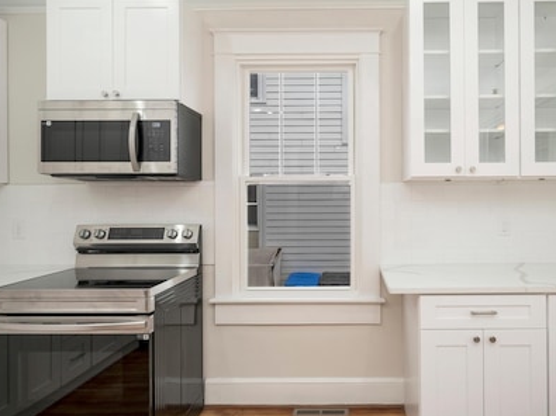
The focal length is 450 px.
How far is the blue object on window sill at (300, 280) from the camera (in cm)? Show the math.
Edge pixels: (285, 279), (320, 279)
True size: about 22.9 cm
Size in the image = 320 - 285 = 35 px
Depth = focal length * true size / size in the image = 450 * 22.9 / 35 = 294.4 cm
